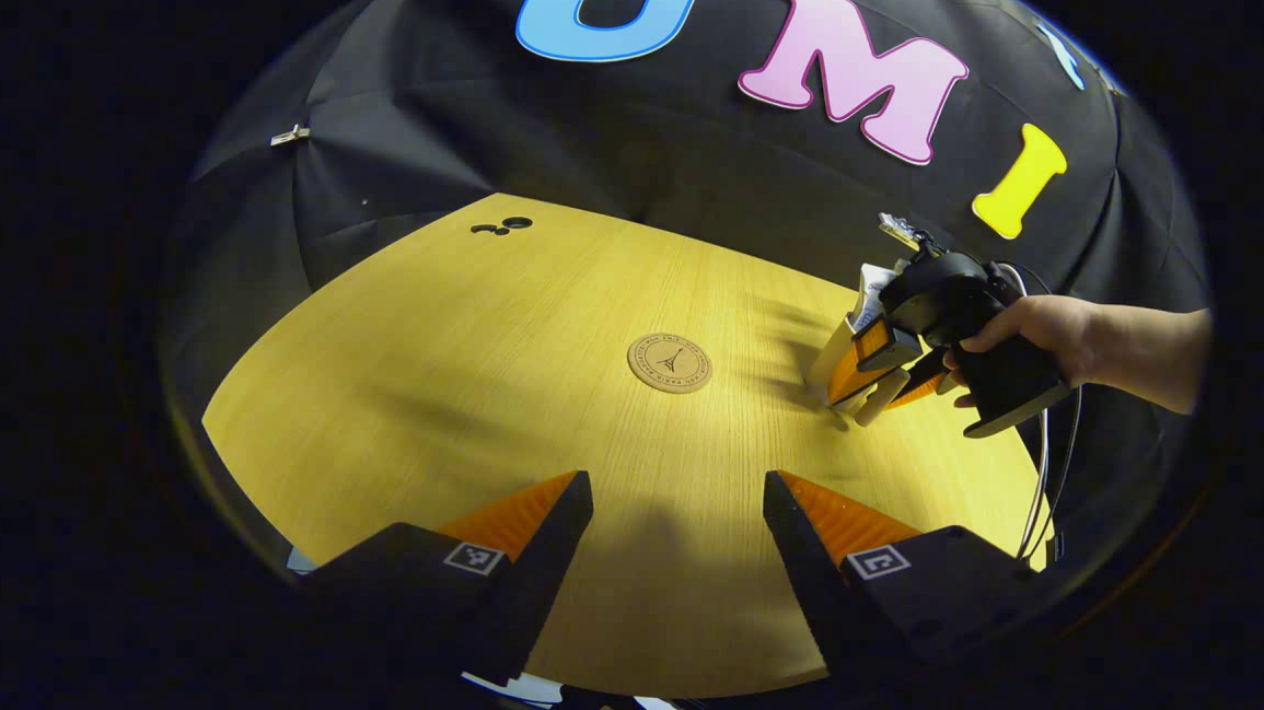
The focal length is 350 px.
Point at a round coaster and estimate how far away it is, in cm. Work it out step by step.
Pixel: (667, 358)
Edge pixels: (628, 363), (710, 363)
Apparent size = 710 - 628 = 82 px
True size ≈ 8.6 cm
Depth = focal length * true size / apparent size = 350 * 8.6 / 82 = 36.7 cm
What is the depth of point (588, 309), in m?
0.386
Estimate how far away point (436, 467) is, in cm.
18.4
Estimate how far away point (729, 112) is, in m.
0.445
